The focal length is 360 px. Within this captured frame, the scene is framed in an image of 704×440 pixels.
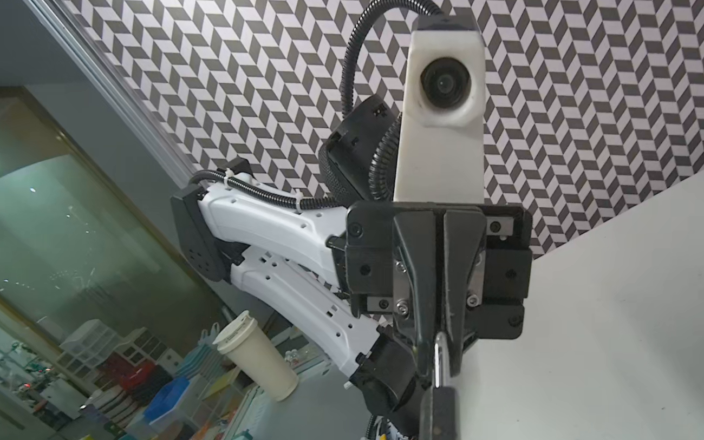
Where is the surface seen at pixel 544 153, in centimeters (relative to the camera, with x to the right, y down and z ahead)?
(36.6, -11.7, 64.8)

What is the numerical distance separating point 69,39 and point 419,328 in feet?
2.732

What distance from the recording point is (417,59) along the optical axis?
0.510 ft

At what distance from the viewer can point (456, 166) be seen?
180 mm

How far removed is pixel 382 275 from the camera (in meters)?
0.203

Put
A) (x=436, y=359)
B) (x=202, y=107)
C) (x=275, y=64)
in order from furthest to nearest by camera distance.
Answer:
(x=202, y=107), (x=275, y=64), (x=436, y=359)

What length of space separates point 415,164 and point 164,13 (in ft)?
2.271

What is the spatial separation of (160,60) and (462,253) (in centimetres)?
74.9

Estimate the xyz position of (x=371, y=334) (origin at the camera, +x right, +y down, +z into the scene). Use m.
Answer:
(0.029, 0.140, 0.454)

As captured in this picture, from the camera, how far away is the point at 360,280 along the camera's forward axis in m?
0.206

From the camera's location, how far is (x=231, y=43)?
0.708 metres

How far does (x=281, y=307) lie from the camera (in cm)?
48.3

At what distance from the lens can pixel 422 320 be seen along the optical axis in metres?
0.128

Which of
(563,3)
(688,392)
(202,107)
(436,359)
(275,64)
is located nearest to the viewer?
(436,359)

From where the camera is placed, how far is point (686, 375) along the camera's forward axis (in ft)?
0.989

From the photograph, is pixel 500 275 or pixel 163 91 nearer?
pixel 500 275

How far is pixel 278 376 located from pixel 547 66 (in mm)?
797

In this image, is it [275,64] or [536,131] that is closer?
[536,131]

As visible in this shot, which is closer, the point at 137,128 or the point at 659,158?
the point at 659,158

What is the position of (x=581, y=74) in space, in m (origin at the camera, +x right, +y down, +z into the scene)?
(0.400, -0.238, 0.598)

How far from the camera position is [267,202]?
0.421 m

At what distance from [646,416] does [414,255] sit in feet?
1.126

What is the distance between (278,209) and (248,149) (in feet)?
1.292
